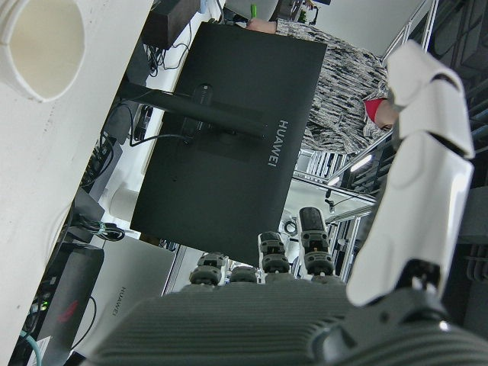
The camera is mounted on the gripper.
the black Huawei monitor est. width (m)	0.318
